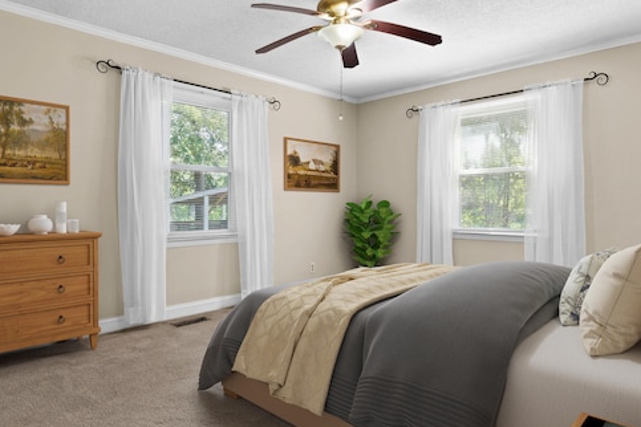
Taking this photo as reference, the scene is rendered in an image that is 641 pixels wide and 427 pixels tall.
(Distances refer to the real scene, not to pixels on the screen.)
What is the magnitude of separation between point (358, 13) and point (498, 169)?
271cm

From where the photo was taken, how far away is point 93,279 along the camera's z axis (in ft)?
10.7

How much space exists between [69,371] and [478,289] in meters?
2.68

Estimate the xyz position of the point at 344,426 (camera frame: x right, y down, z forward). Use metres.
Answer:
(0.10, 0.93, 1.92)

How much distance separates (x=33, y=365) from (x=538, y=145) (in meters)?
4.85

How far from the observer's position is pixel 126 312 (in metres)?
3.85

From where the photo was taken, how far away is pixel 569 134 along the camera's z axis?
4283 millimetres

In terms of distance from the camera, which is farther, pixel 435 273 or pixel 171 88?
pixel 171 88

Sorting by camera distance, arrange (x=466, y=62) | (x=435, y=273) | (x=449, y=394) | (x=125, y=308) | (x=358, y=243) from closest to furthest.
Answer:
(x=449, y=394) < (x=435, y=273) < (x=125, y=308) < (x=466, y=62) < (x=358, y=243)

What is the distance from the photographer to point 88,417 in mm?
2261

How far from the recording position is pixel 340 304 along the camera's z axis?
2.08 meters

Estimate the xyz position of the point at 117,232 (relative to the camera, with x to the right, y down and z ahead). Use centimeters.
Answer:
(-185, 17, 385)

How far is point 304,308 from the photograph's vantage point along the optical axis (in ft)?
7.08

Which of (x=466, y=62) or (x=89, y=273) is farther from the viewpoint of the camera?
(x=466, y=62)

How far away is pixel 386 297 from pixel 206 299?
9.45 ft

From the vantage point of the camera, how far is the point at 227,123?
4.75 meters

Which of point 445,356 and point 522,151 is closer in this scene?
point 445,356

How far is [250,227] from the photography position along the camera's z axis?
15.6 feet

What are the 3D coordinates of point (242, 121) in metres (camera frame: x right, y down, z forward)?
(-0.87, -1.03, 4.73)

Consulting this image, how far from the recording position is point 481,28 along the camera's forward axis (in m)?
3.79

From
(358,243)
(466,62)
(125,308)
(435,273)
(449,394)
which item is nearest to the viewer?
(449,394)

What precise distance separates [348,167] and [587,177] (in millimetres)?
2906

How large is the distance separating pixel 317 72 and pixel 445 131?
1.68 metres
